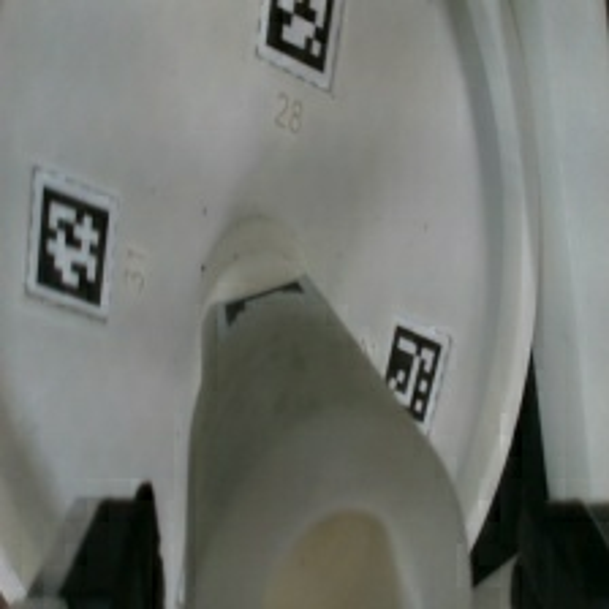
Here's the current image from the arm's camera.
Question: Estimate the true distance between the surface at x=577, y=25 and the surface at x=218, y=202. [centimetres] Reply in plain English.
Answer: The surface at x=577, y=25 and the surface at x=218, y=202 sit about 11.6 centimeters from each other.

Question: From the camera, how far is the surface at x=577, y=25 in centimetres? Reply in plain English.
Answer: In this image, the depth of the surface at x=577, y=25 is roughly 12.9 centimeters.

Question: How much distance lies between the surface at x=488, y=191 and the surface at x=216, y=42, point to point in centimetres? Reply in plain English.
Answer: The distance from the surface at x=488, y=191 to the surface at x=216, y=42 is 9.7 centimeters.

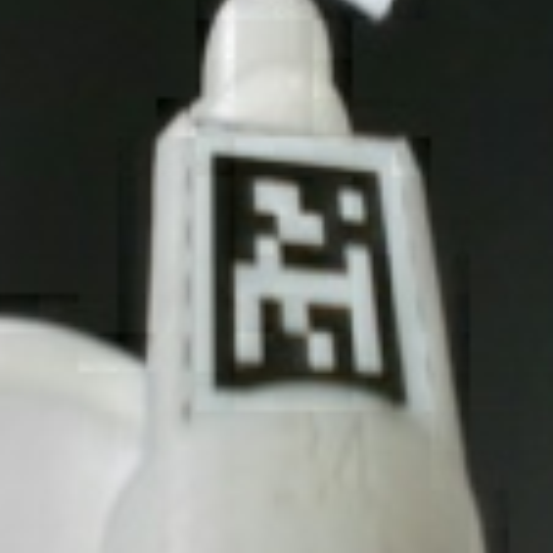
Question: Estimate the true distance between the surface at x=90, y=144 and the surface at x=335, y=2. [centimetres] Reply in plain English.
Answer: The surface at x=90, y=144 and the surface at x=335, y=2 sit about 7.2 centimeters from each other.

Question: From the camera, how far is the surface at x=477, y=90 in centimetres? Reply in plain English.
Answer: In this image, the depth of the surface at x=477, y=90 is roughly 21.9 centimeters.

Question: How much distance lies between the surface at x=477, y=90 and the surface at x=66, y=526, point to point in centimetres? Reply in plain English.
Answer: The distance from the surface at x=477, y=90 to the surface at x=66, y=526 is 12.9 centimeters.

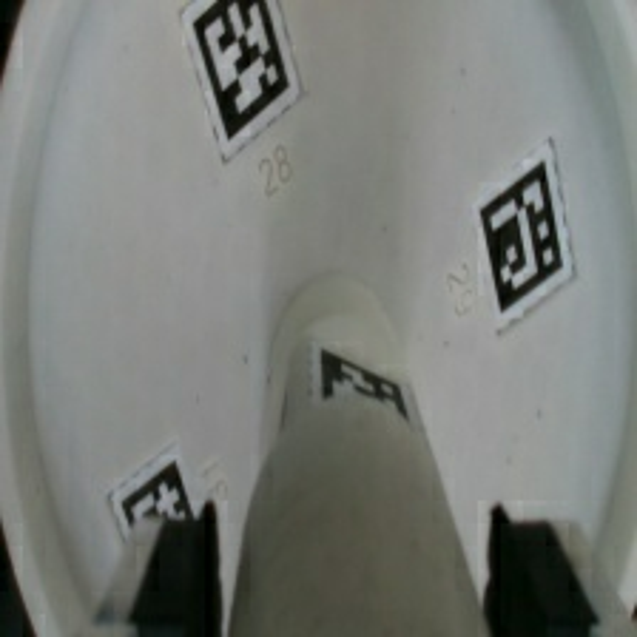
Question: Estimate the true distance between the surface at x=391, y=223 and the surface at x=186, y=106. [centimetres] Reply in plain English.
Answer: The surface at x=391, y=223 and the surface at x=186, y=106 sit about 6.2 centimeters from each other.

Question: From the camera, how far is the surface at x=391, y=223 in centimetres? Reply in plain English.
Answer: In this image, the depth of the surface at x=391, y=223 is roughly 13.4 centimeters.

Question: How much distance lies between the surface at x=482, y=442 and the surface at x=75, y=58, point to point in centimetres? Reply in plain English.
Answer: The distance from the surface at x=482, y=442 to the surface at x=75, y=58 is 13.7 centimeters.

